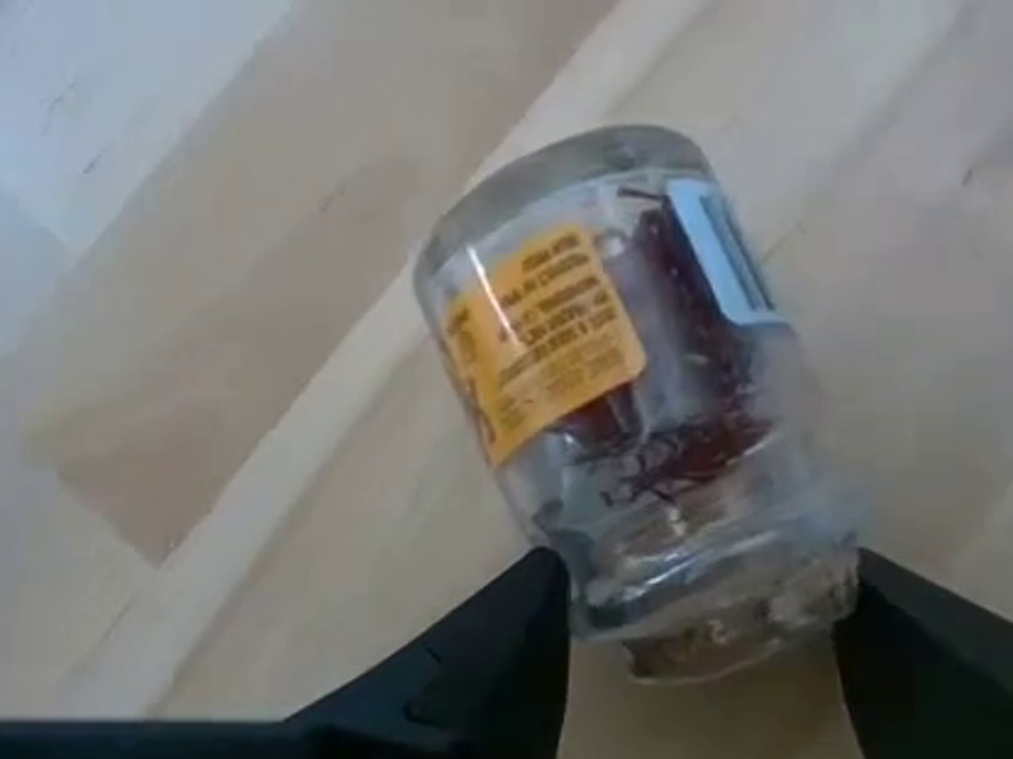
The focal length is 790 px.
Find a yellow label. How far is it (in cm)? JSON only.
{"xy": [545, 352], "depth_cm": 9.3}
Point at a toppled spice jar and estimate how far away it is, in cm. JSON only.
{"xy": [616, 338], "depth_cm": 9.2}
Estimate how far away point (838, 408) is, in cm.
11.9
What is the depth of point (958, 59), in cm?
12.4
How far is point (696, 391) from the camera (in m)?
0.092
